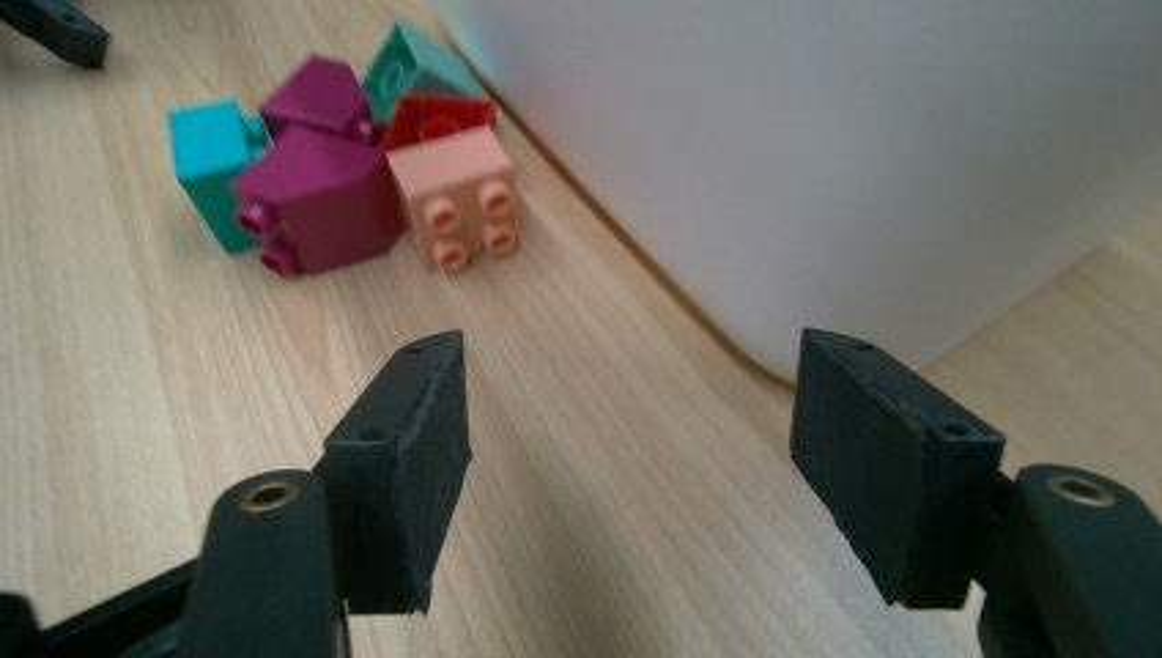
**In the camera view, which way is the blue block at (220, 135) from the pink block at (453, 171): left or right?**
left

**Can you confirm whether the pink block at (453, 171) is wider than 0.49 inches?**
Yes

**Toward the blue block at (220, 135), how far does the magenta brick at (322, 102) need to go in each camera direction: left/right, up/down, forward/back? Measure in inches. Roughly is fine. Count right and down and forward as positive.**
(-1, 1, 0)

